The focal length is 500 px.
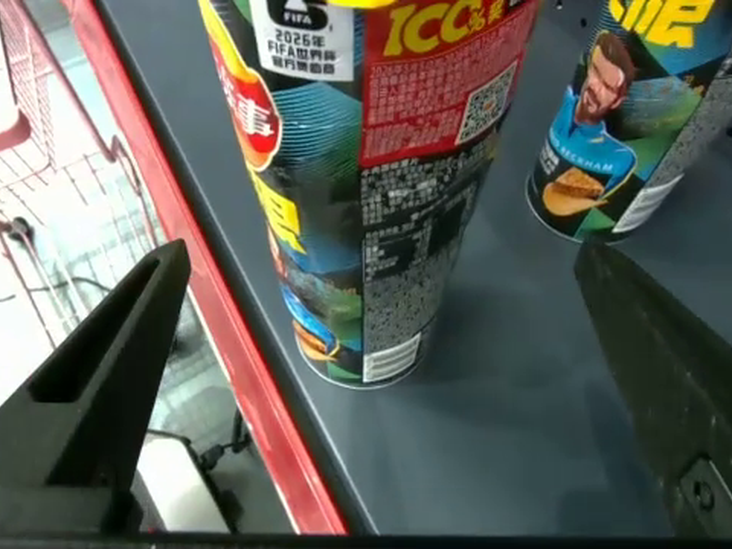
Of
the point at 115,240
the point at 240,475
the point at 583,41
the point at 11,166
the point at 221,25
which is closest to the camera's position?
the point at 221,25

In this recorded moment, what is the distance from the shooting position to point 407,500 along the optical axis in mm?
212

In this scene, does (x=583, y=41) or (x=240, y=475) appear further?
(x=240, y=475)

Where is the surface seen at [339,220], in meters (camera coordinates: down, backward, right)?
(-0.013, -0.120, -0.006)

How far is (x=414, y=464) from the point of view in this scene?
0.220 meters

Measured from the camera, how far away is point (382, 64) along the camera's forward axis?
0.082 meters

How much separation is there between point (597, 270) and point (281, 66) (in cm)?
7.9

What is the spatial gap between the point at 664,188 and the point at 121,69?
0.360 metres

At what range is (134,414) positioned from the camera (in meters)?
0.091

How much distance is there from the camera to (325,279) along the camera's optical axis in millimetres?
144

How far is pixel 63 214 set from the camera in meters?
1.427

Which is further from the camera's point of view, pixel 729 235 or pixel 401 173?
pixel 729 235

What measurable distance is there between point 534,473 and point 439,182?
15.7 centimetres

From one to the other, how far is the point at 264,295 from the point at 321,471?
0.311 ft

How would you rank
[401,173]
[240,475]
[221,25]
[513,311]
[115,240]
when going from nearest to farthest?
[221,25] → [401,173] → [513,311] → [240,475] → [115,240]

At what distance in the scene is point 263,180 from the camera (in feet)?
0.385

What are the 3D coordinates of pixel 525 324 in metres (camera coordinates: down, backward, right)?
(0.025, -0.256, 0.079)

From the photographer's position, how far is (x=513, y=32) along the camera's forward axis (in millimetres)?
92

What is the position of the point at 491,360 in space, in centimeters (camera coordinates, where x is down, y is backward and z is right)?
(4.1, -24.5, 6.0)

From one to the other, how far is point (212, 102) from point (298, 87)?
0.957 feet

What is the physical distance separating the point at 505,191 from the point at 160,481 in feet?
2.733

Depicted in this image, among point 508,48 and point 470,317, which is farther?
point 470,317

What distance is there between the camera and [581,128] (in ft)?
0.760
